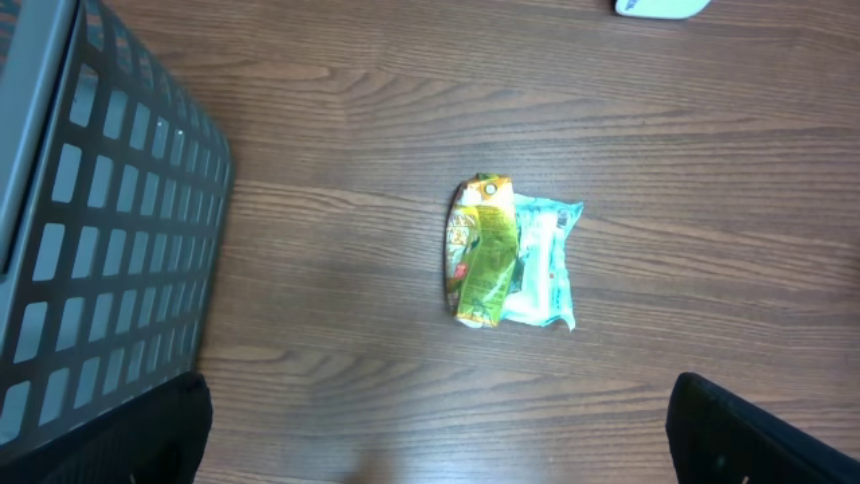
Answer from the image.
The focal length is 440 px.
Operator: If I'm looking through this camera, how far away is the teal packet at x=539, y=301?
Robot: 40.1 cm.
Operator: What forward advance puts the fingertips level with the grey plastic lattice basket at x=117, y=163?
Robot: 15.4 cm.
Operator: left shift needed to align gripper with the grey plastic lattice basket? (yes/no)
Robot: Yes.
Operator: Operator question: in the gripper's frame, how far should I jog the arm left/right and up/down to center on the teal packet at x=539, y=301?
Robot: Right: 9.9 cm and down: 15.2 cm.
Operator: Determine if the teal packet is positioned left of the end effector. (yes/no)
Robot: No.
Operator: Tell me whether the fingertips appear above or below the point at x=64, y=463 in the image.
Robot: Above.
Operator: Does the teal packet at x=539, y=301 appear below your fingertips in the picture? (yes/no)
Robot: No.
